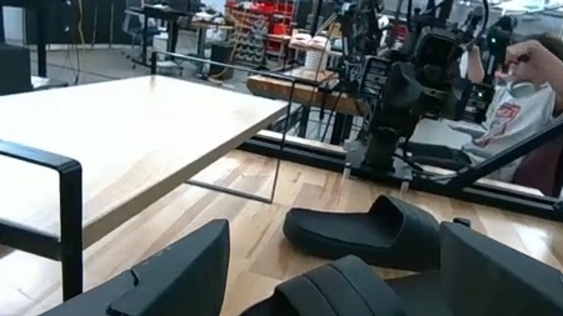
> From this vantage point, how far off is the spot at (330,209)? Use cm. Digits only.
59.4
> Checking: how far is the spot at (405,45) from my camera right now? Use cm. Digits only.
64.4
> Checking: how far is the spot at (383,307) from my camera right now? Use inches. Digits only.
11.7
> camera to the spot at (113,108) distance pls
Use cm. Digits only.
36.5
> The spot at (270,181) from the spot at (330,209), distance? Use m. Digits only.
0.117
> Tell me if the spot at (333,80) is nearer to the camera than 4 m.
yes
